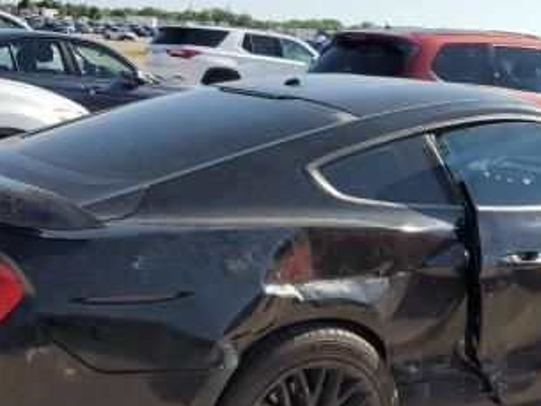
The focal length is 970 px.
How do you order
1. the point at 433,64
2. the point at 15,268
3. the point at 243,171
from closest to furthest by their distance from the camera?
the point at 15,268, the point at 243,171, the point at 433,64

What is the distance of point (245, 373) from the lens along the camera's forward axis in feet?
9.77

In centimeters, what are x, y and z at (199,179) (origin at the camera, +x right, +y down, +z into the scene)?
(-23, -7, 319)

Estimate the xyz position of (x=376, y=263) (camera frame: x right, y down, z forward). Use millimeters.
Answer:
(366, 207, 3310)

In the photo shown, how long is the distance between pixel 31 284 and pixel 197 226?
0.56 meters

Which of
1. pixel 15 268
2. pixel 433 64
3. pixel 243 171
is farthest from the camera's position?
pixel 433 64

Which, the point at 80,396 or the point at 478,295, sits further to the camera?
the point at 478,295

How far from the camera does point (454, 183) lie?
3686 millimetres

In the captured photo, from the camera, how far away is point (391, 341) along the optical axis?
3357 mm

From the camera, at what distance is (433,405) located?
138 inches

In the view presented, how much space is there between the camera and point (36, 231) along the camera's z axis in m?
2.81

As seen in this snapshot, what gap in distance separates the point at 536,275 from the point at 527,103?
2.83 ft

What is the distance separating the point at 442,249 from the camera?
11.4 feet

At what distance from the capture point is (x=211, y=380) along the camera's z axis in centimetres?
290

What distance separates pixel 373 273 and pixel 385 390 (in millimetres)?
413

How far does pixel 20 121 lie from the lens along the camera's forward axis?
7.44 meters

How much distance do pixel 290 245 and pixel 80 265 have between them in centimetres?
69

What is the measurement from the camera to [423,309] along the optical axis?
3.42 meters

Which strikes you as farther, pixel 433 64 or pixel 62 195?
pixel 433 64

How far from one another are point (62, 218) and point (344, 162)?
3.54 feet

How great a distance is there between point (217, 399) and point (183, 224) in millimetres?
552

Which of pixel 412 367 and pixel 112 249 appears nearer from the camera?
pixel 112 249

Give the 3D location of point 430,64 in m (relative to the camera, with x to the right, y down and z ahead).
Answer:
(1.43, -1.24, 8.73)
